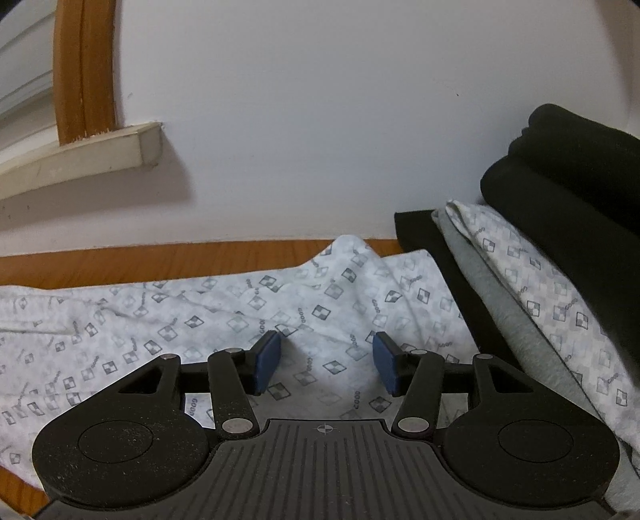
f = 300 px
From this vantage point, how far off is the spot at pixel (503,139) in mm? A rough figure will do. 201 mm
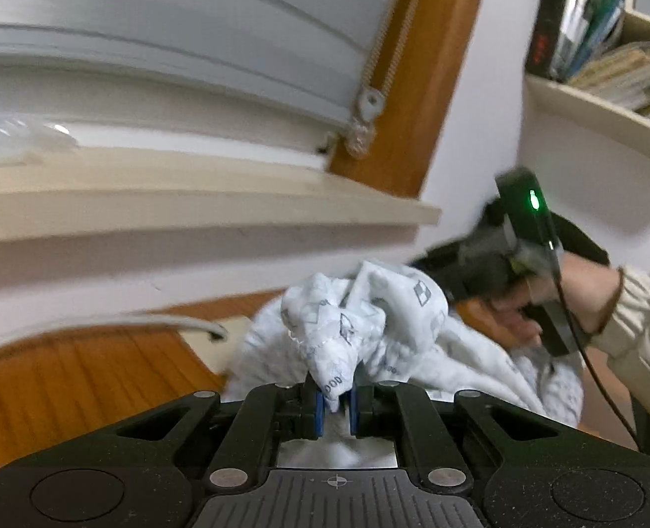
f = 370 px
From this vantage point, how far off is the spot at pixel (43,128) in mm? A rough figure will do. 188 mm
